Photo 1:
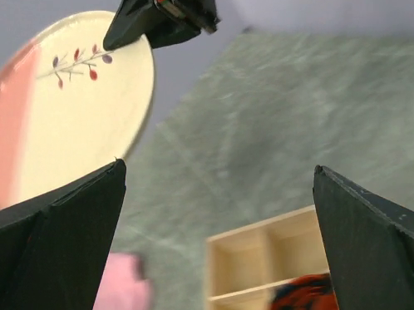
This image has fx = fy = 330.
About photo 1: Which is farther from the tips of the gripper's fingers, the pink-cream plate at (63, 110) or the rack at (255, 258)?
rack
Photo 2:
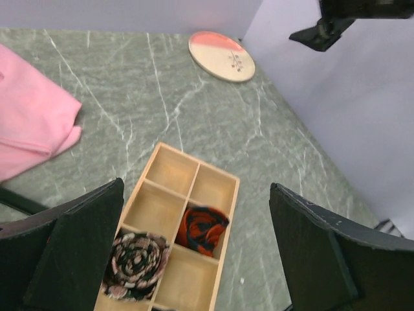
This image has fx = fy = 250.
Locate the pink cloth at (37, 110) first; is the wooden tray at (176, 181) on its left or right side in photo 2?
right
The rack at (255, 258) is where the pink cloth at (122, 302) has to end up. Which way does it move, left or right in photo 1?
right
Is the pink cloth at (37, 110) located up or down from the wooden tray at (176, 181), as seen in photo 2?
up
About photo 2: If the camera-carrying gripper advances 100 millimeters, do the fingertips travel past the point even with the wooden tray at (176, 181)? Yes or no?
No.
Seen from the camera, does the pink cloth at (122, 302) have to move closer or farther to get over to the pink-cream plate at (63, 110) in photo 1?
closer
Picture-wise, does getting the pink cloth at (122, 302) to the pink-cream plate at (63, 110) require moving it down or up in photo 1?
up
